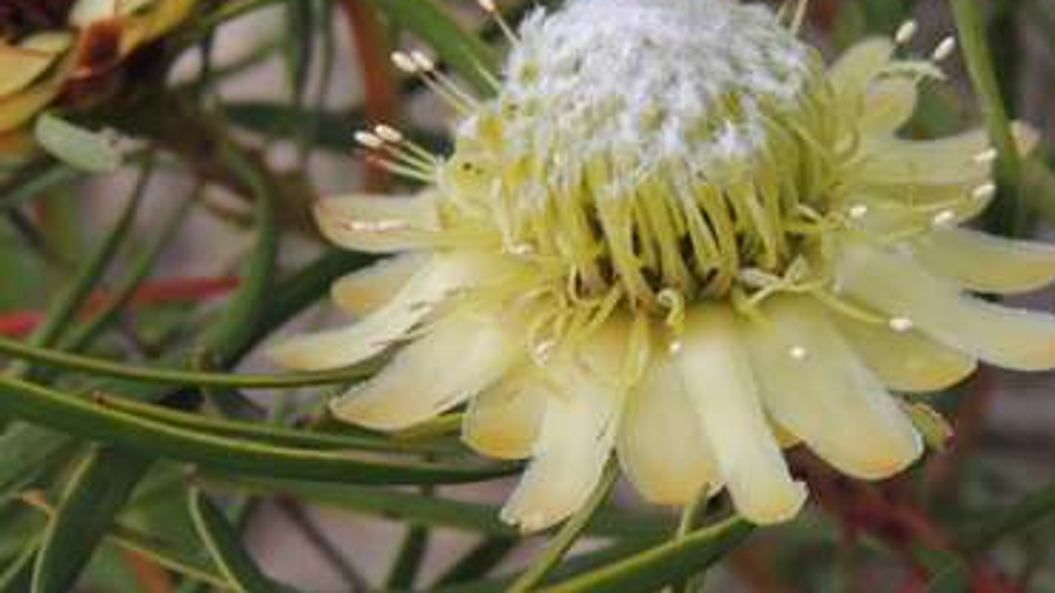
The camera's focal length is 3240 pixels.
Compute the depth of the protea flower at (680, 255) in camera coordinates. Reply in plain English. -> Close to 17.7 cm.
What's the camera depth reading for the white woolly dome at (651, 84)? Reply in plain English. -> Looks like 17.8 cm.
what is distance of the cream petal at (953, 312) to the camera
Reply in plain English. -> It's 17.7 cm away.
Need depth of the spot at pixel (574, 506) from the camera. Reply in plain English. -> The spot at pixel (574, 506) sits about 16.6 cm away.
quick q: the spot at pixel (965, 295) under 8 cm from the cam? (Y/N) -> N
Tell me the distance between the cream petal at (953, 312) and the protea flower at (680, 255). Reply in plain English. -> ~1.5 cm
